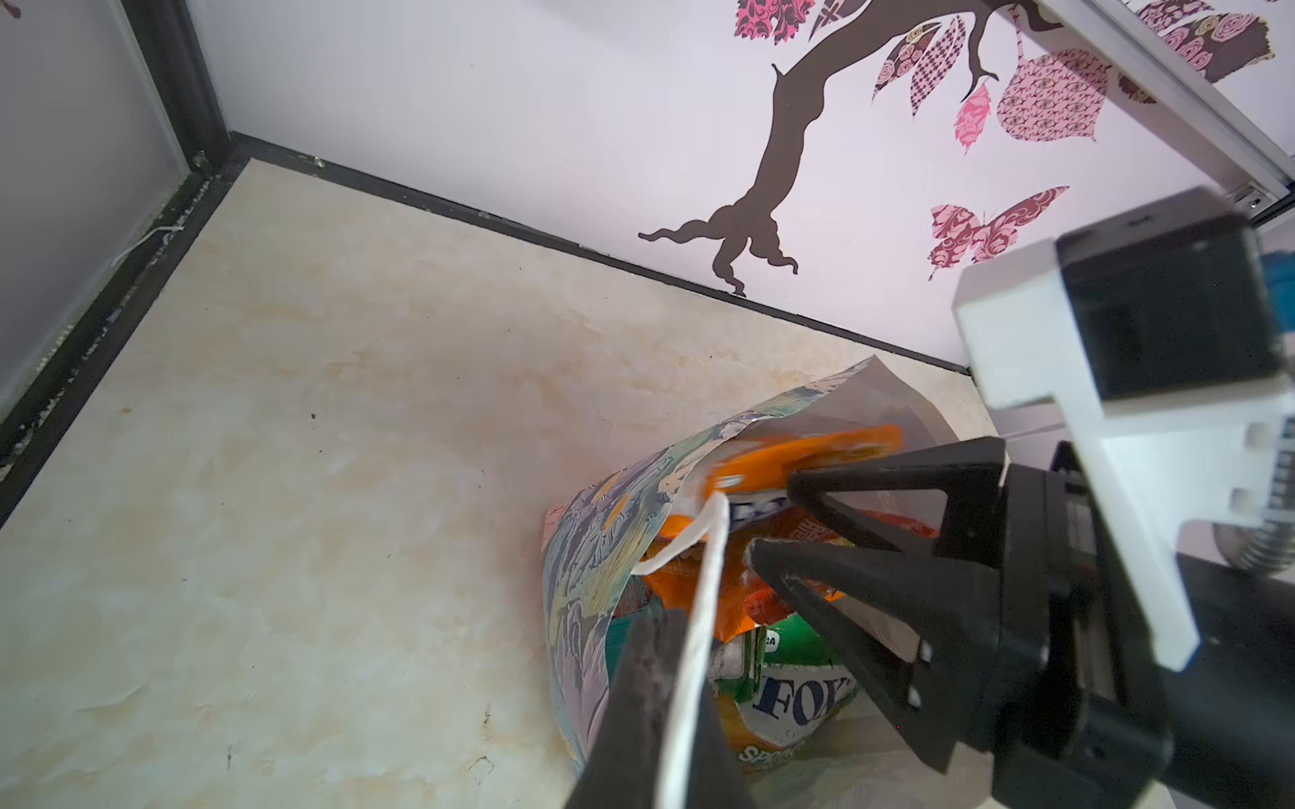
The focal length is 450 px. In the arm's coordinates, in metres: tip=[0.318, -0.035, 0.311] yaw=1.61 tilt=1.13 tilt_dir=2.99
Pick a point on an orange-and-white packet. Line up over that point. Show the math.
Orange-and-white packet: pixel (807, 456)
Going straight down, the gripper lands at: (486, 712)
Offset right in the image ≈ 0.101 m
Offset up in the image ≈ 0.086 m
Image right, in the arm's axes = (cos(yaw), sin(yaw)) = (cos(1.61), sin(1.61)) = (-0.039, 0.999)
Image up, in the arm's axes = (-sin(yaw), cos(yaw)) = (-0.999, -0.039)
Move = offset right · image right + offset up · image up = 0.101 · (-0.039, 0.999) + 0.086 · (-0.999, -0.039) = (-0.090, 0.098) m
Goal = tip + move = (0.318, -0.035) + (-0.090, 0.098) = (0.228, 0.063) m
Length of the move = √((-0.090)² + 0.098²) = 0.133 m
Lined up before the move (within 0.02 m)? 0.133 ≥ 0.02, so no
